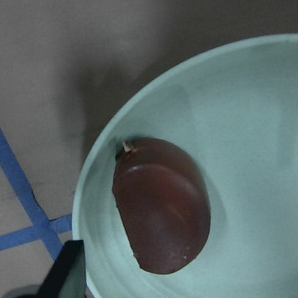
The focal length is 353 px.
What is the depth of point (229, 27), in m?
0.17
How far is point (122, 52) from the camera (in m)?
0.17
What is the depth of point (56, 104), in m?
0.18
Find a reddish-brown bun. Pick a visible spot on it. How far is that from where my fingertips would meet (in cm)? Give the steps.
Where the fingertips would meet: at (190, 247), depth: about 16.0 cm
Reddish-brown bun: at (162, 215), depth: about 15.5 cm
Forward = object depth - fingertip depth = 15.5 - 16.0 = -0.5 cm
Right of the fingertips: about -1.3 cm
Down from the fingertips: about -1.6 cm
Total distance = sqrt(forward^2 + right^2 + down^2) = sqrt((-0.5)^2 + (-1.3)^2 + (-1.6)^2) = 2.1 cm
